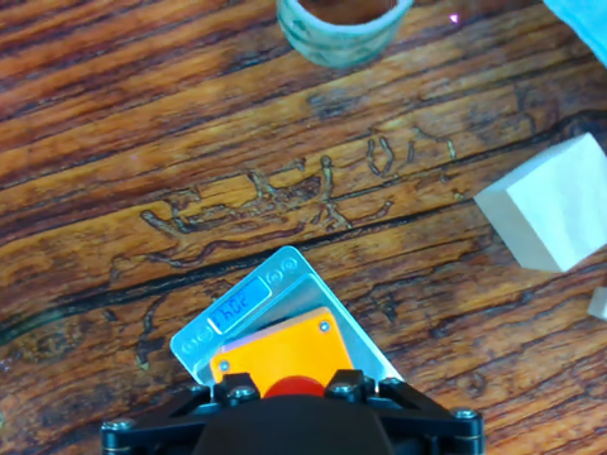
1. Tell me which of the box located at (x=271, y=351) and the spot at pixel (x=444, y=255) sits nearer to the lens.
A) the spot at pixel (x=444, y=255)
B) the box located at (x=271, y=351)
B
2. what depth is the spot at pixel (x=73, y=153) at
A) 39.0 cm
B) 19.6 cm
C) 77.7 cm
A
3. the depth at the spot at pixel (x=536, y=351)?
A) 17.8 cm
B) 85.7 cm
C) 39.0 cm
C
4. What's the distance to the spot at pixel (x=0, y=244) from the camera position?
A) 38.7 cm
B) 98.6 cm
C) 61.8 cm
A
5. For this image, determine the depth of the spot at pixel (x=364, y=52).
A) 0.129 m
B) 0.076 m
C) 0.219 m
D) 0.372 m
D
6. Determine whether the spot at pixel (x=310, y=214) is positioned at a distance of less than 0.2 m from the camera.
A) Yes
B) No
B
